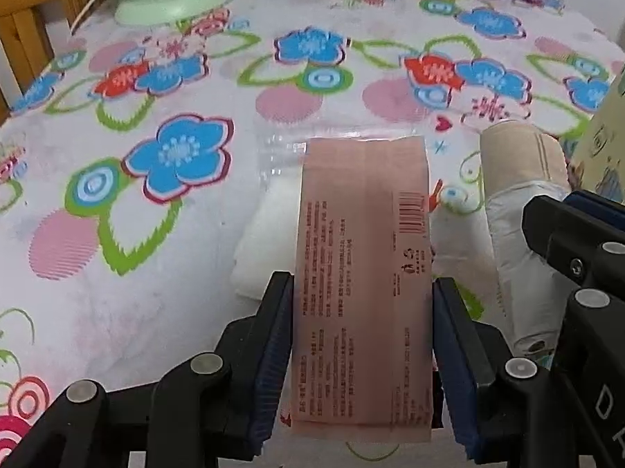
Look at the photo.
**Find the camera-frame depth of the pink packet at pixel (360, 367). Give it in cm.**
Roughly 10.4 centimeters

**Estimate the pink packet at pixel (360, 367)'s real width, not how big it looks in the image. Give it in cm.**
Roughly 3.6 centimeters

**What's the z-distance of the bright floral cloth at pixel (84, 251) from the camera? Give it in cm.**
Roughly 21.7 centimeters

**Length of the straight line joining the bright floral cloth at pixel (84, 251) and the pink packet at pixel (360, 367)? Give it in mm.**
Roughly 202 millimeters

